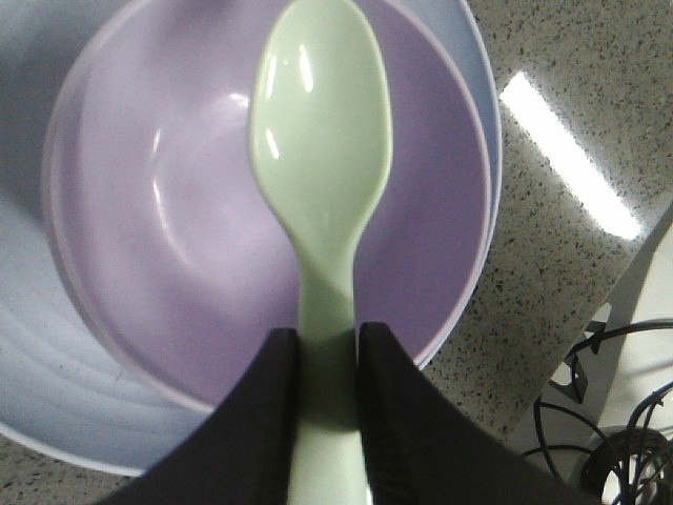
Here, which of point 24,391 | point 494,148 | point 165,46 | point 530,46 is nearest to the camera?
point 24,391

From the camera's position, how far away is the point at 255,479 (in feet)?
0.205

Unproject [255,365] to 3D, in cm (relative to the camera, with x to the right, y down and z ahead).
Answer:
(-1.4, 2.5, 9.6)

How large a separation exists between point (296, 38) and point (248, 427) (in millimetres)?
89

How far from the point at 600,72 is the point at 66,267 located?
24.7cm

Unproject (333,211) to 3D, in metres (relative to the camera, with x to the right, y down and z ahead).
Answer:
(0.001, -0.004, 0.117)

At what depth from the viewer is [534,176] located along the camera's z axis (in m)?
0.243

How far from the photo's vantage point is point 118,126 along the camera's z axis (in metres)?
0.173

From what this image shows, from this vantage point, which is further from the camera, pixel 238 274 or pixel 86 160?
pixel 238 274

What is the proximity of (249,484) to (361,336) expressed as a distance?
0.165 feet

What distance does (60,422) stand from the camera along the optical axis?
0.511ft

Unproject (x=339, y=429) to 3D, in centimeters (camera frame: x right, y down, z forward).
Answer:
(0.2, 3.7, 9.6)

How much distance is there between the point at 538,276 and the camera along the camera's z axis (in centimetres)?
24.7

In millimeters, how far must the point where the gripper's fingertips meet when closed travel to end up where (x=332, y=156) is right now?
48

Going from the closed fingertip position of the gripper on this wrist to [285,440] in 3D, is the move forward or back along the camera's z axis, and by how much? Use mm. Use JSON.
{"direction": "back", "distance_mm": 37}

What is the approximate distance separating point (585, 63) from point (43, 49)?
0.229 metres

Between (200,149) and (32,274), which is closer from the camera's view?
(32,274)

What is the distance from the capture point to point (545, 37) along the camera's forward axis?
23.9 centimetres

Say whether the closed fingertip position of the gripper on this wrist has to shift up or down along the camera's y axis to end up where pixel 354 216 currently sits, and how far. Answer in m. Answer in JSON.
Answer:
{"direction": "up", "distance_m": 0.033}

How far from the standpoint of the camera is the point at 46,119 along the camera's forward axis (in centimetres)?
16.7

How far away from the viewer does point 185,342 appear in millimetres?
181

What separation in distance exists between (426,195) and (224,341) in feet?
0.321

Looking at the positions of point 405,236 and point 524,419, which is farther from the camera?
point 524,419

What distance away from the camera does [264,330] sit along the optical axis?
193 millimetres

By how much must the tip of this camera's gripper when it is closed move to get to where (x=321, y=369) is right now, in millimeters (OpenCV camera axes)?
(-2, -3, -19)

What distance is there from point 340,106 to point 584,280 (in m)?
0.195

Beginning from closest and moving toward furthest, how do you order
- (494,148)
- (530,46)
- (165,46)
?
(165,46)
(494,148)
(530,46)
